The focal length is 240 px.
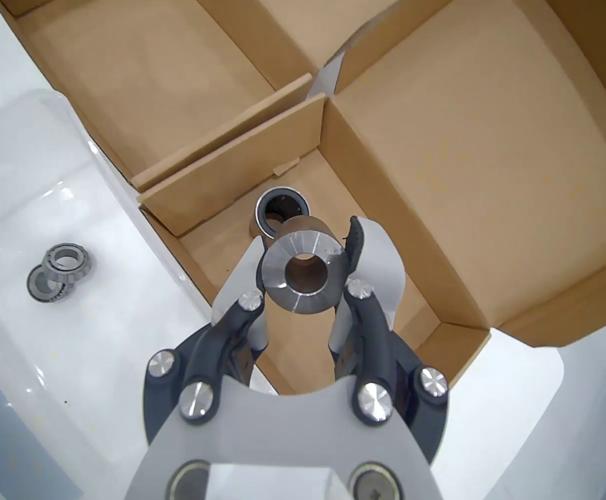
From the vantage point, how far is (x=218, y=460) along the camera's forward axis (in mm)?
50

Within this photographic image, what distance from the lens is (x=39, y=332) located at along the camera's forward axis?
211 mm

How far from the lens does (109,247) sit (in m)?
0.232

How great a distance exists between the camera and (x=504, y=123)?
202 mm

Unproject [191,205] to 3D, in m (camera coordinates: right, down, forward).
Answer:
(-0.109, -0.043, 0.223)

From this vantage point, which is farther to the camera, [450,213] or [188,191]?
[450,213]

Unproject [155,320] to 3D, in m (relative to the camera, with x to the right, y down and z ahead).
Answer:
(-0.152, 0.072, 0.239)

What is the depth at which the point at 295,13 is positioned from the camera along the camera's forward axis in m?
0.225

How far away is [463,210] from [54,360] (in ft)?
1.401

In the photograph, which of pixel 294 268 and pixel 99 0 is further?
pixel 99 0

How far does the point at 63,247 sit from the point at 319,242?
0.825ft

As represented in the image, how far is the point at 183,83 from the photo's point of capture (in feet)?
0.845

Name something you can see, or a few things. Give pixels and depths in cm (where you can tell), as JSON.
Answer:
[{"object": "tray", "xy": [30, 134]}, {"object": "box", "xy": [434, 159], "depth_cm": 22.5}]

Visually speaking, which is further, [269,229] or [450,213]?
[450,213]

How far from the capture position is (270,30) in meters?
0.234

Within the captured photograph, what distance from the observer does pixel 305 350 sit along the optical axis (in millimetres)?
274

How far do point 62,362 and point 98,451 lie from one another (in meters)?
0.095

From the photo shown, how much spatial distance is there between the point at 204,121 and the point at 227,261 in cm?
16.5
